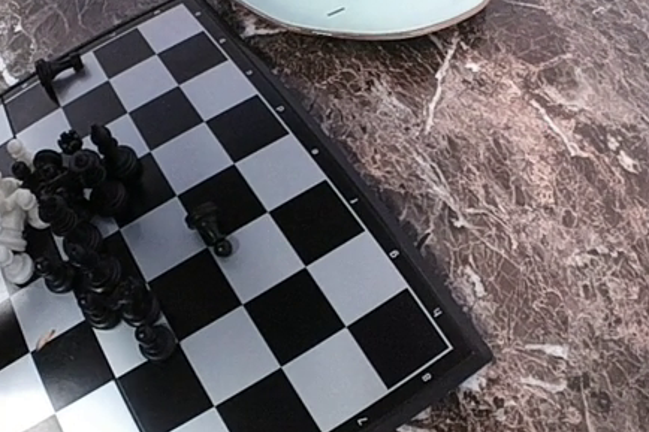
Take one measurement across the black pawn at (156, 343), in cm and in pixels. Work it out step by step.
Physical size: about 1.6 cm
Edges: (138, 343), (175, 343)
Size in pixels = 175 - 138 = 37 px
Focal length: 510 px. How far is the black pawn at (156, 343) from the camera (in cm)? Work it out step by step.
Depth = focal length * physical size / size in pixels = 510 * 1.6 / 37 = 22.1 cm
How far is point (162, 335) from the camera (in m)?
0.211
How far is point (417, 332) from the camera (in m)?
0.204
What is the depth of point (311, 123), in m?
0.249
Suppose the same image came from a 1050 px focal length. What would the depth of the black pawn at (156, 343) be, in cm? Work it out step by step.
Depth = focal length * physical size / size in pixels = 1050 * 1.6 / 37 = 45.4 cm
